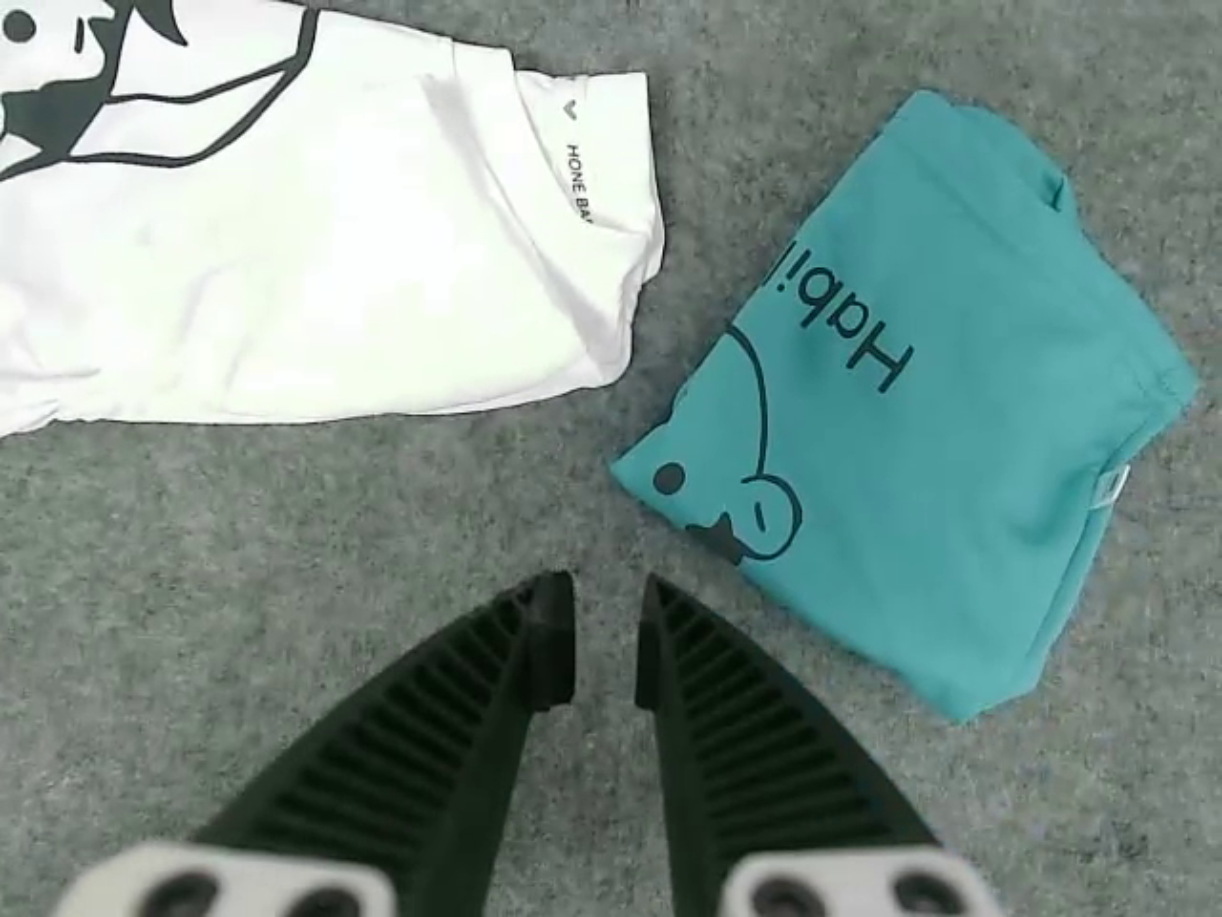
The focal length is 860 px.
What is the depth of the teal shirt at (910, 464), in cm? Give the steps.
True span ~ 15.9 cm
Edges: (794, 612), (1087, 240)
Span in pixels = sqrt((1087 - 794)**2 + (612 - 240)**2) = 474 px
Distance = focal length * true span / span in pixels = 860 * 15.9 / 474 = 28.8 cm
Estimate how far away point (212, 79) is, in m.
0.251
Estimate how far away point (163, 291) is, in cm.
26.5
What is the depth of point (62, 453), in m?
0.262
